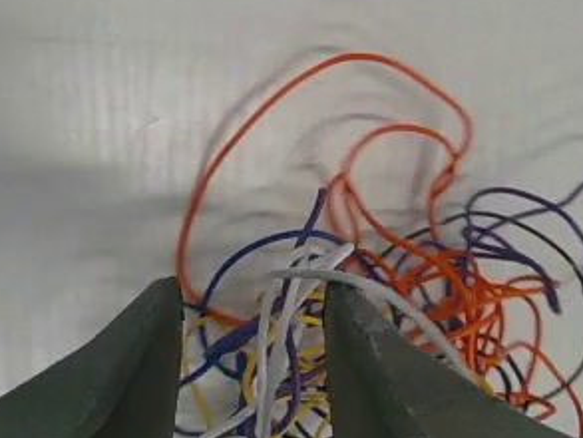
Prompt: The surface at (456,216) and the surface at (410,26): distance, in millimetres? Digits only.
Response: 62

Prompt: The surface at (574,94) and the surface at (100,26): distance, in millimetres? Digits only.
Response: 161

Prompt: The surface at (343,253) and the surface at (327,257): distance, in millimetres? Digits only.
Response: 5

Prompt: Taking the surface at (100,26) as the reference, how far behind it is the surface at (410,26) in depth, in millimetres? Digits only.
Response: 42

Prompt: Is it more than 600 mm from the camera to the surface at (456,216)?
Response: no

Prompt: Which is further off, the surface at (574,94) or the surface at (327,257)?
Response: surface at (574,94)

